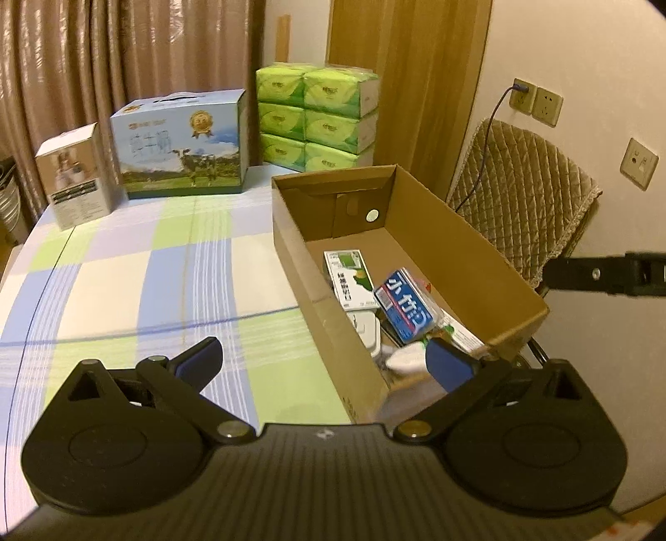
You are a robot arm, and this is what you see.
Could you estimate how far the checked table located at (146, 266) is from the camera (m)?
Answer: 0.455 m
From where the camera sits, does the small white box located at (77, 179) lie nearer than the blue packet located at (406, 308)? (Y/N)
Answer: N
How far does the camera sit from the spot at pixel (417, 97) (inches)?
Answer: 29.7 in
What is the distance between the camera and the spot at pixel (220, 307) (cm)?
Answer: 41.3 cm
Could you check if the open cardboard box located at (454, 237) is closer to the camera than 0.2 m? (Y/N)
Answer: N
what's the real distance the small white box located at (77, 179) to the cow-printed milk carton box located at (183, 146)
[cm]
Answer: 24.0 cm
